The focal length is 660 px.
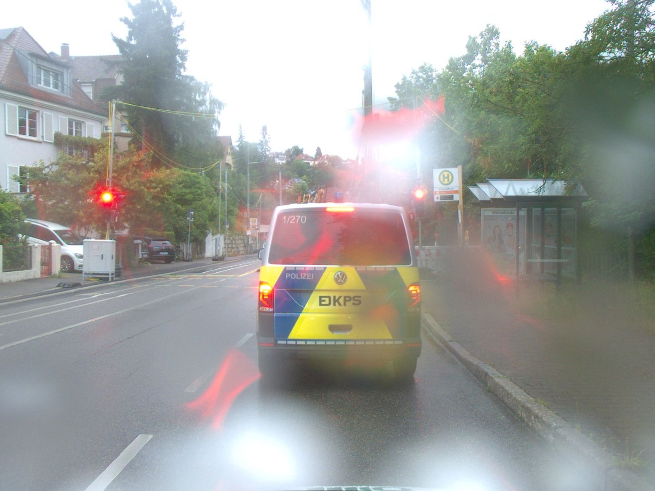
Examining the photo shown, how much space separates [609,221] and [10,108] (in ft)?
96.9

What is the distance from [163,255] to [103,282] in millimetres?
14137

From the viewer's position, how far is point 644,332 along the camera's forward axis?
10.3 m

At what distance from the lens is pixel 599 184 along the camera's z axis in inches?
863

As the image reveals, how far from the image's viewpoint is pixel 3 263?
19806mm

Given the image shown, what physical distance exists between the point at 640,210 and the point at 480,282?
204 inches

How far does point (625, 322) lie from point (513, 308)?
9.73 feet

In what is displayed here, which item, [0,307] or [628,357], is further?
[0,307]

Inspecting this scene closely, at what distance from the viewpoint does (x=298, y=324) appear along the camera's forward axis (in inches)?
276

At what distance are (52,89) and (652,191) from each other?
32080 mm

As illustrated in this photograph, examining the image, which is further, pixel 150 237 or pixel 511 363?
pixel 150 237

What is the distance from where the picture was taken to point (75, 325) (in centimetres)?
1151

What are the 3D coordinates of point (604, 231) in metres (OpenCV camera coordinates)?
(9.33, -0.44, 22.34)

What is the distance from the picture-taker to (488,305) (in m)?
14.3

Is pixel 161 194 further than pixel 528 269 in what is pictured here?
Yes

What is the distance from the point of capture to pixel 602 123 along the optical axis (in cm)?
1388

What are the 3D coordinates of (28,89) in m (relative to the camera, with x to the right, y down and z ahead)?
(-16.02, -7.95, 35.23)

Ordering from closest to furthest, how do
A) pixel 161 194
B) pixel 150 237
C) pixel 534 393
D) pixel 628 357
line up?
pixel 534 393
pixel 628 357
pixel 161 194
pixel 150 237

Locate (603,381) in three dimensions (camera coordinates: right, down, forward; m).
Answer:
(2.76, 1.30, 6.64)

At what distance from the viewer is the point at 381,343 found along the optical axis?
7.01 metres

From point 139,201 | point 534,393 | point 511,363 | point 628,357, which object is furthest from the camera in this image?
point 139,201

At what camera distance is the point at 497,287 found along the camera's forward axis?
19.0 meters

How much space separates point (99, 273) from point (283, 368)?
17.2 metres
